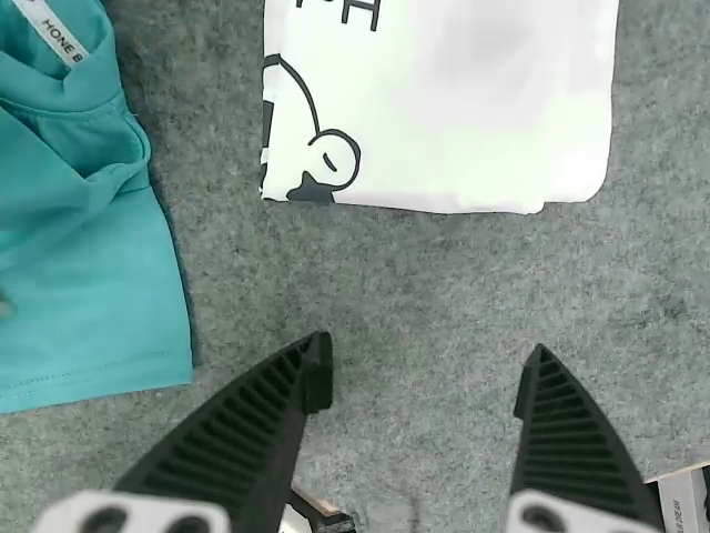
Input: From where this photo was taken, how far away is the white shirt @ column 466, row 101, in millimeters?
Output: 227 millimeters
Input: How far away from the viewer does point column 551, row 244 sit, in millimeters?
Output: 266 millimeters
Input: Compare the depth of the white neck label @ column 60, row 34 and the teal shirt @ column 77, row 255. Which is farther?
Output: The teal shirt
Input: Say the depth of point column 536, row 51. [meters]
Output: 0.225 meters
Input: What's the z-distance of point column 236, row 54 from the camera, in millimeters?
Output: 231 millimeters
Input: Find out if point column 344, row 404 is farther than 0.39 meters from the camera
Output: No
